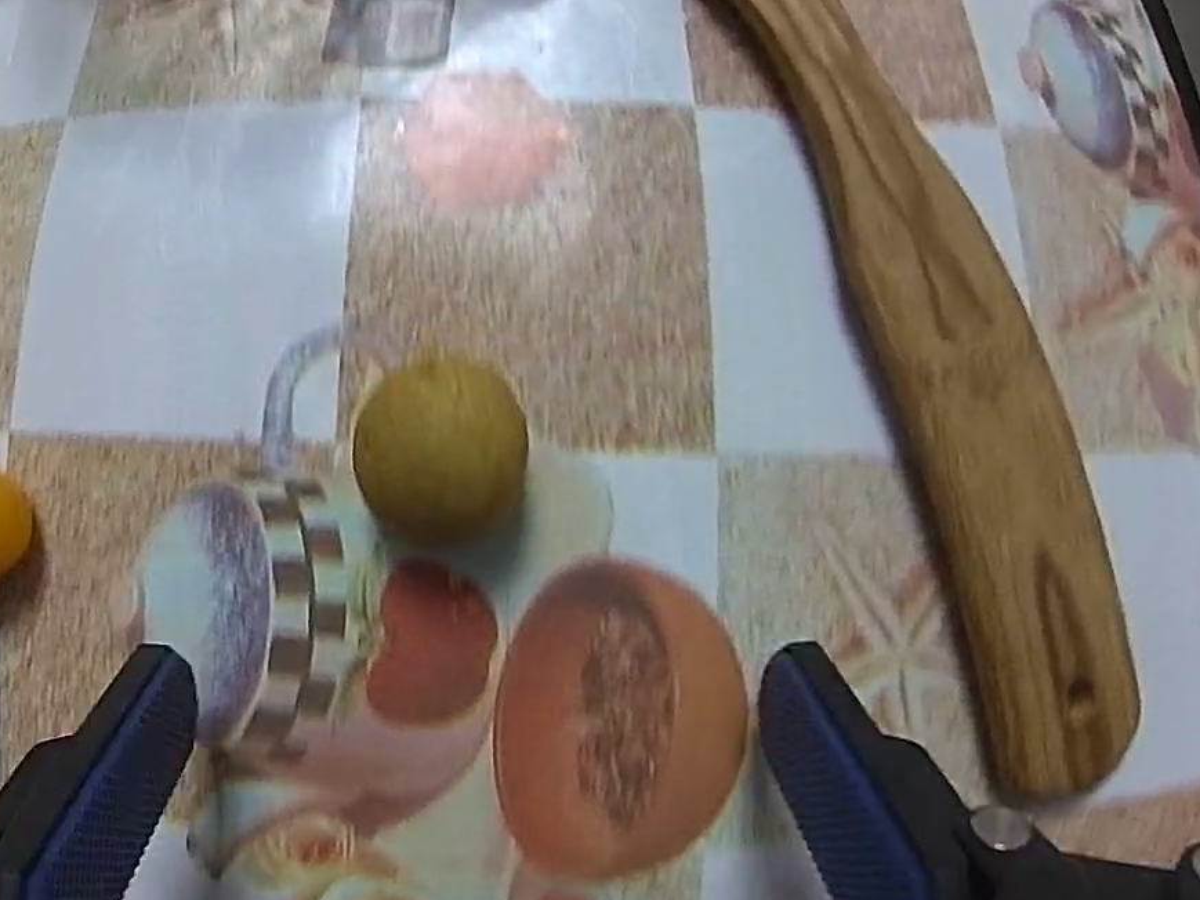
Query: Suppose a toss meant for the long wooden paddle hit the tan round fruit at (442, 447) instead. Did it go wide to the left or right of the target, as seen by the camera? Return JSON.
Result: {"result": "left"}
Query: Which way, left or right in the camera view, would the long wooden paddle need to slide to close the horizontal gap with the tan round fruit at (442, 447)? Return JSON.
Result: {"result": "left"}
